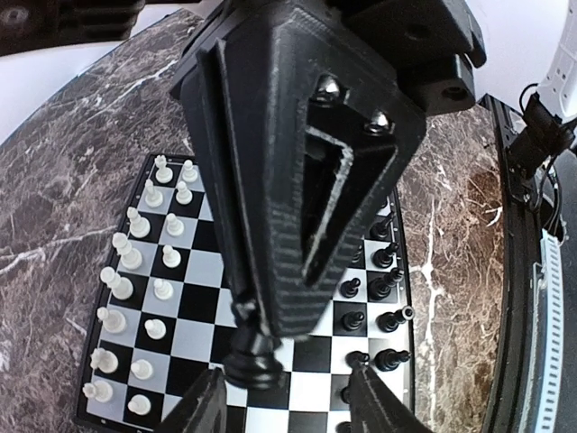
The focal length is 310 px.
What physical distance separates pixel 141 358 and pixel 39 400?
0.398 ft

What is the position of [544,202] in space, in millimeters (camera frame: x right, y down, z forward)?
(445, -26, 388)

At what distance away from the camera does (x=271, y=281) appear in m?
0.07

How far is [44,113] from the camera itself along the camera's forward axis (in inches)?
14.24

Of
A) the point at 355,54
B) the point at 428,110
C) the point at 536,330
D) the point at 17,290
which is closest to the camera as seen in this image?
the point at 355,54

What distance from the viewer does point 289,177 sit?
68mm

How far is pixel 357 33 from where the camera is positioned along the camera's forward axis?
0.222 ft

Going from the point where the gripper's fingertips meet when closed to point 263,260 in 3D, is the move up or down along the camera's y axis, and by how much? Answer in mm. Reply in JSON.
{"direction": "up", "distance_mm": 44}

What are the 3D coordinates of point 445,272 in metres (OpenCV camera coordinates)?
(0.181, 0.060, 0.302)

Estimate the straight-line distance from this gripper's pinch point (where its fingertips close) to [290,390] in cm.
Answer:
14.6

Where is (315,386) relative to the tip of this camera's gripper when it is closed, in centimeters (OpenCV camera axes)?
(2.5, 7.8, 12.6)

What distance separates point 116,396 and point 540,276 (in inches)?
19.64

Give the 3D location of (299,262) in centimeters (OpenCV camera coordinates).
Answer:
(0.5, 1.1, 7.7)

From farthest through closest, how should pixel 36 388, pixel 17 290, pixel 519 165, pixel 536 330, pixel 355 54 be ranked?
1. pixel 519 165
2. pixel 536 330
3. pixel 17 290
4. pixel 36 388
5. pixel 355 54

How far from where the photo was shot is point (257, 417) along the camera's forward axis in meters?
0.20

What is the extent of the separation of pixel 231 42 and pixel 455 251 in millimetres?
340

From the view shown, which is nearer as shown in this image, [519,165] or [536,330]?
[536,330]

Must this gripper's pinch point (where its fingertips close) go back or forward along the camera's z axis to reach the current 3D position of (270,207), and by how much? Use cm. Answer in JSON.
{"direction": "back", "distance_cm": 2.5}

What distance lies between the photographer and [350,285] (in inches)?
9.90

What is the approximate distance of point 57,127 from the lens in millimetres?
348

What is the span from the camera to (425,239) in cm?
32.2

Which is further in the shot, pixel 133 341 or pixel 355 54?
pixel 133 341

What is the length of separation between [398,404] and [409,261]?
0.865 ft

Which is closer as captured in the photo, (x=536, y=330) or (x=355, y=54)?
(x=355, y=54)

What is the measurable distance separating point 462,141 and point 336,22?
1.530 feet

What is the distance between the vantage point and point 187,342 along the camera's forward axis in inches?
8.86

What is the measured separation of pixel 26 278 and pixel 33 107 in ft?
1.06
